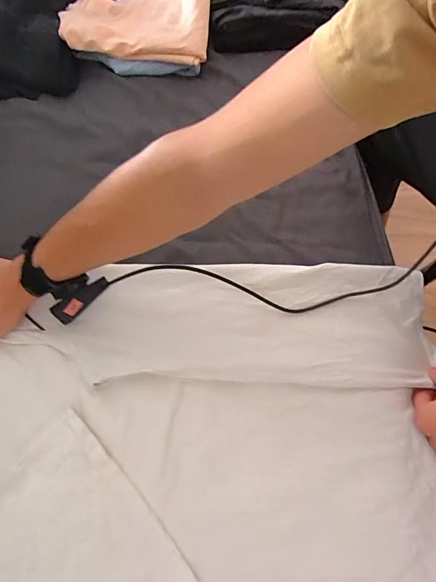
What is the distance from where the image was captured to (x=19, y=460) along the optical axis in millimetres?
407

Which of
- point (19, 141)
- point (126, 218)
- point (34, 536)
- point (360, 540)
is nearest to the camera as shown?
point (126, 218)

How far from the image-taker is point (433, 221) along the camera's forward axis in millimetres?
1076

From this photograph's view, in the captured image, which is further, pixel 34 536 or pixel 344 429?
pixel 344 429

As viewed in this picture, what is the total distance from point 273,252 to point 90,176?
0.936ft

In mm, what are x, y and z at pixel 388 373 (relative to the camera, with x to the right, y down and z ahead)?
(205, 95, 500)

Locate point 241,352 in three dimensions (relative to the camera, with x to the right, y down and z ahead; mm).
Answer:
(26, 70, 473)

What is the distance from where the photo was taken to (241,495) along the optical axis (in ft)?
1.457

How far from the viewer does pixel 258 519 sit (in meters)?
0.439

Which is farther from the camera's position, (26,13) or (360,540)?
(26,13)

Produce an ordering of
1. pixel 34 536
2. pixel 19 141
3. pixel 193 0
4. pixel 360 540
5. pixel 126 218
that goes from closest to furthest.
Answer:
pixel 126 218, pixel 34 536, pixel 360 540, pixel 19 141, pixel 193 0

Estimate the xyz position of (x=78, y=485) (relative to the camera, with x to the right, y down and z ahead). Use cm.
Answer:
(-14.9, 20.0, 41.6)

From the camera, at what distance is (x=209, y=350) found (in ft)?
1.525

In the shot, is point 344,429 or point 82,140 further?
point 82,140

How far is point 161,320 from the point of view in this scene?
47.3 cm

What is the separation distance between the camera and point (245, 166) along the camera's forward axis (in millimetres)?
272

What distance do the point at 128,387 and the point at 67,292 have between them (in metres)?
0.129

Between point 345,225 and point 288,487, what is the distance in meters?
0.352

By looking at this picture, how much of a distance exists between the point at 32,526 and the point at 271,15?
0.810m

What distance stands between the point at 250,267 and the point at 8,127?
428 mm

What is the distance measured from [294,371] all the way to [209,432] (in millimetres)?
122

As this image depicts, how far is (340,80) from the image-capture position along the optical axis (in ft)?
0.714

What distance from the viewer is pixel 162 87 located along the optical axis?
60.7 cm
